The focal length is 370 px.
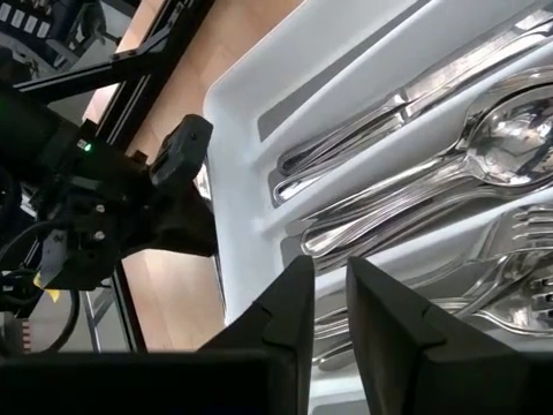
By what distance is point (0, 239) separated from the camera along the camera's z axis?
242mm

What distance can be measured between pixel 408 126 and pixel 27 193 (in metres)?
0.250

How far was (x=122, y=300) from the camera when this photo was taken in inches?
17.77

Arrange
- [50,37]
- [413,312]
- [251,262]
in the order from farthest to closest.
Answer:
[50,37] > [251,262] > [413,312]

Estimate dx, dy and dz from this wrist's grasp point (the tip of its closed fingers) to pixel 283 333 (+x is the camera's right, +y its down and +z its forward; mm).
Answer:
(-16, 2, -48)

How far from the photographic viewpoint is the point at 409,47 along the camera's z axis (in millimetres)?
218

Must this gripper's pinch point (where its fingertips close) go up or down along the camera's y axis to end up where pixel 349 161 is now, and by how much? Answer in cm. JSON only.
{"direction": "up", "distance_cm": 4.6}

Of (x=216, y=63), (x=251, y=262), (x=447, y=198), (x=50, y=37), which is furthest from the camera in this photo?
(x=50, y=37)

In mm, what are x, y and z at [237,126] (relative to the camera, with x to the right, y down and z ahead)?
(-33, -71, 328)

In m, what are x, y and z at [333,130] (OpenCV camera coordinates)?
(0.041, -0.055, 0.268)

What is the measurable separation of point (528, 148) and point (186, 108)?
1.184ft

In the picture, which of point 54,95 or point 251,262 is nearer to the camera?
point 251,262

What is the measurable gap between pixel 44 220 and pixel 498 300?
0.270 metres

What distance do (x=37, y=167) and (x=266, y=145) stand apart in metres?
0.158

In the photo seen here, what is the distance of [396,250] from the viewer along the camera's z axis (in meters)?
0.192

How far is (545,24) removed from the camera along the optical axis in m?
0.188

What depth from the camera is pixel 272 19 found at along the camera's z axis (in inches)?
14.05

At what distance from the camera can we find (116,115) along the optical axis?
1.676 ft

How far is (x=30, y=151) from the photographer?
0.817 feet

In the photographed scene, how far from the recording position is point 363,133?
24.9 centimetres

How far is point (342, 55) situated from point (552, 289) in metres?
0.214

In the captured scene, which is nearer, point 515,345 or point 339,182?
point 515,345

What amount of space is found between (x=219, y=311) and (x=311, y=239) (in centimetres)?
12.5

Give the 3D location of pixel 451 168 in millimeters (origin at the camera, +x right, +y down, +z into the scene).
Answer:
(91, -20, 189)

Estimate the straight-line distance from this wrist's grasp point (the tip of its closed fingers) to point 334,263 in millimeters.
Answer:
138

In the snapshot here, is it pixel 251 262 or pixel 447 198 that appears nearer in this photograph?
pixel 447 198

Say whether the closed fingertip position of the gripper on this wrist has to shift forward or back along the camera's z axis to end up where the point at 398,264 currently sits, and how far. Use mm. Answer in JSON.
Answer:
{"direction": "forward", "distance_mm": 86}
